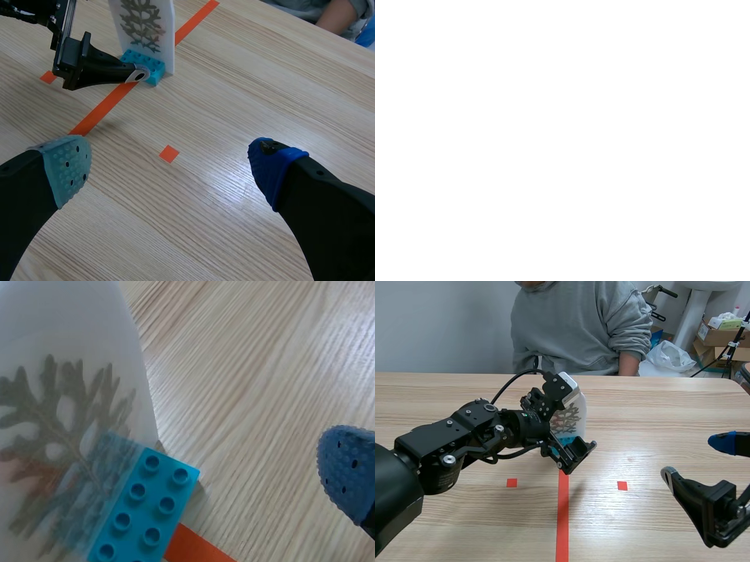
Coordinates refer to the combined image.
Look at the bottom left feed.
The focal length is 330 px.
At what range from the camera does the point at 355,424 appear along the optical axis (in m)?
0.20

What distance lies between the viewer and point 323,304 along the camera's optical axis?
0.23 metres

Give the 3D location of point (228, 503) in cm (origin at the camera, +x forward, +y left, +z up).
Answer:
(18.3, -2.2, -4.5)

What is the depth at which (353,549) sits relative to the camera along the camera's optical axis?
171 mm

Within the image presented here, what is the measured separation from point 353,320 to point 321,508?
12.9 cm

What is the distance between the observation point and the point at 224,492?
185 millimetres

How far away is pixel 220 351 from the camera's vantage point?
22.2 centimetres

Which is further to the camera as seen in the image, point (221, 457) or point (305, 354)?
point (305, 354)

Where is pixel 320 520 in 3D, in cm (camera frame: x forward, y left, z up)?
(17.8, -7.0, -5.2)

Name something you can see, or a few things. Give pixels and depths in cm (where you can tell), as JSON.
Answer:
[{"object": "blue brick", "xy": [143, 522], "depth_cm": 15.7}, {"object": "white leaf card", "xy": [34, 462]}]

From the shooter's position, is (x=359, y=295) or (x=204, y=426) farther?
(x=359, y=295)

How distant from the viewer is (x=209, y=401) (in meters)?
0.21

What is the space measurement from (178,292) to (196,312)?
23mm

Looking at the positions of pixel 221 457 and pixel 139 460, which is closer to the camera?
pixel 139 460

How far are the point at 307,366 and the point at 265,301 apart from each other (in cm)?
5.9

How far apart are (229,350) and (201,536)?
0.12m

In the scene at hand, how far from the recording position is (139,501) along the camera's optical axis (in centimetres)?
15.9

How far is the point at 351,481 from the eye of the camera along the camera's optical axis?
9.7cm
